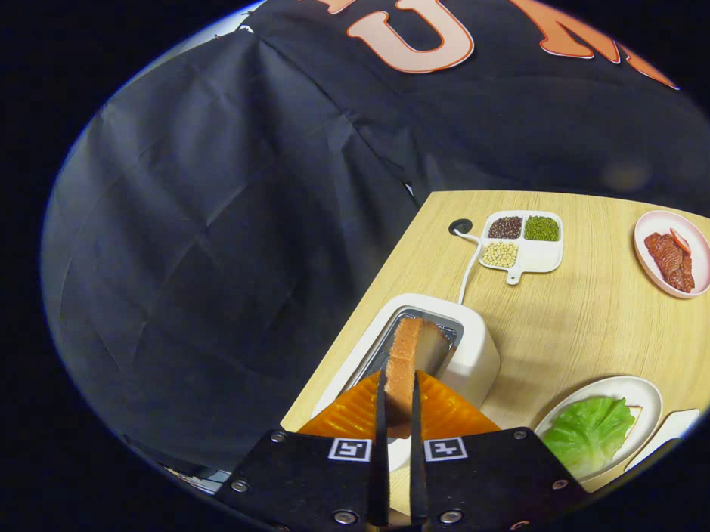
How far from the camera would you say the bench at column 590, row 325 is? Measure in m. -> The camera is 0.218 m from the bench at column 590, row 325.
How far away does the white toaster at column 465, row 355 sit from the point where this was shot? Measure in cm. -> About 17.2 cm.
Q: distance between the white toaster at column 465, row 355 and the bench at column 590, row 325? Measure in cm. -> About 23.9 cm apart.
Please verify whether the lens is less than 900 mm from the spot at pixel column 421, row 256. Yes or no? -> yes
